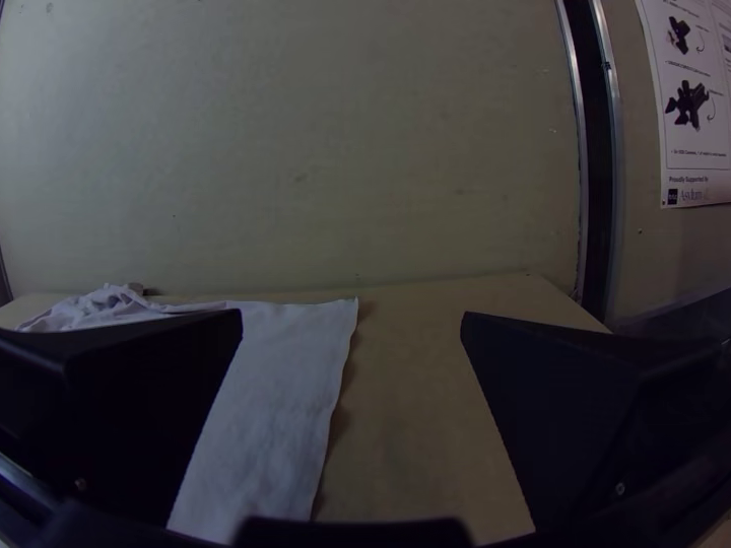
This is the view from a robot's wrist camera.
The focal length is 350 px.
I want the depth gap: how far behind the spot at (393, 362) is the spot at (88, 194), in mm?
Approximately 198 millimetres.

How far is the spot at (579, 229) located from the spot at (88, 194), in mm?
Approximately 979 millimetres.

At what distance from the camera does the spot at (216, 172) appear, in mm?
Approximately 538 millimetres.

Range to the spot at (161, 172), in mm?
Approximately 539 millimetres.

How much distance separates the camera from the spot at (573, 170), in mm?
Approximately 514 millimetres.

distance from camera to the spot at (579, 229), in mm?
Approximately 546 millimetres.

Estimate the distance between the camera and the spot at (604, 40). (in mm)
Approximately 412 millimetres.

